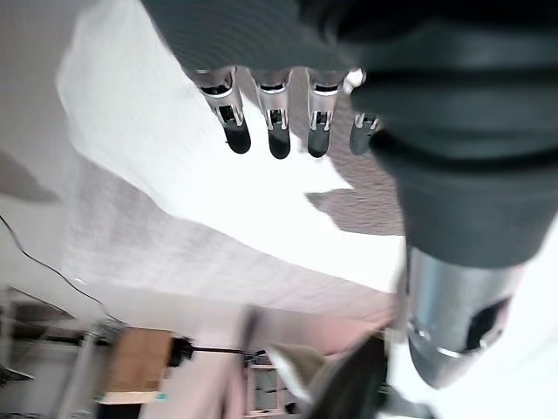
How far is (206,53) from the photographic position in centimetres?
7.6

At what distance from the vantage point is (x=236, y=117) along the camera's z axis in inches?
5.69

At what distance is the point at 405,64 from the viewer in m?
0.055

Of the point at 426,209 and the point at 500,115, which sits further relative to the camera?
the point at 426,209

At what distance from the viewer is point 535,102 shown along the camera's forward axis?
0.162ft

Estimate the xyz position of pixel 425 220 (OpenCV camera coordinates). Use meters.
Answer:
(0.039, -0.001, 0.076)

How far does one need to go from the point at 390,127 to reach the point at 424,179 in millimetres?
15

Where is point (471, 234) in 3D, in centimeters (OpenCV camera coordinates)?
(4.8, 0.2, 7.1)

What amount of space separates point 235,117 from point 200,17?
0.256ft

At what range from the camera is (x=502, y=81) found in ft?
0.157

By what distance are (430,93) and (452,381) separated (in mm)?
126

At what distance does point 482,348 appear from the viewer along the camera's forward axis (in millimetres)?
99

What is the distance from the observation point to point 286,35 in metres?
0.067

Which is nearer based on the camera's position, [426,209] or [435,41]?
[435,41]

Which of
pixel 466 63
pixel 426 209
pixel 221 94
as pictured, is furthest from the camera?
pixel 221 94

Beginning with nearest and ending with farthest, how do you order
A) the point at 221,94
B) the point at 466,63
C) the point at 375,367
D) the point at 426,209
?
the point at 466,63 → the point at 426,209 → the point at 221,94 → the point at 375,367

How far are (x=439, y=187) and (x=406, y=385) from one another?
229 millimetres

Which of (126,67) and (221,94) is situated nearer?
(221,94)

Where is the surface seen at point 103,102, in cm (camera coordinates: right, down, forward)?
(-21.7, -14.6, 32.6)

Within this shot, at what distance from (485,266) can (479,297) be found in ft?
0.047

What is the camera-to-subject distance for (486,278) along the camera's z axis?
79mm

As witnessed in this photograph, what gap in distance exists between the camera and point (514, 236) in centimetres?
6.8

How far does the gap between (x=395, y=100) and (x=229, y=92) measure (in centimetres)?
8.6
